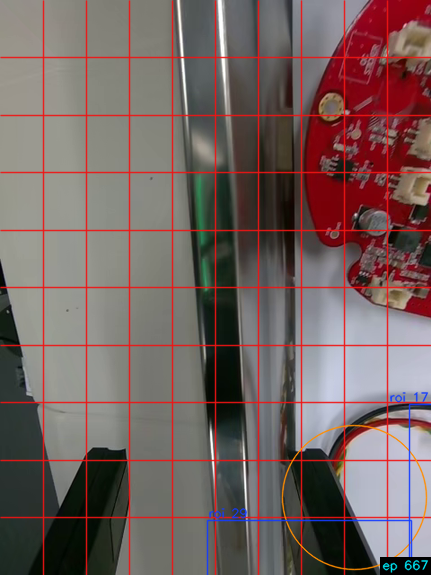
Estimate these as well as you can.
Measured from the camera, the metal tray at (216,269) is 8.6 cm away.
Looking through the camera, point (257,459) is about 10.6 cm away.
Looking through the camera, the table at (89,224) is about 12.4 cm away.
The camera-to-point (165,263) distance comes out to 12.2 cm.
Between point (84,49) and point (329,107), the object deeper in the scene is point (84,49).
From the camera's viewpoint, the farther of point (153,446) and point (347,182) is point (153,446).
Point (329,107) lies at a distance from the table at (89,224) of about 8.4 cm.
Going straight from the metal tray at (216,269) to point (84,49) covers 8.3 cm.
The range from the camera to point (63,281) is 13.3 cm.
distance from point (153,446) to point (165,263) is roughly 7.8 cm
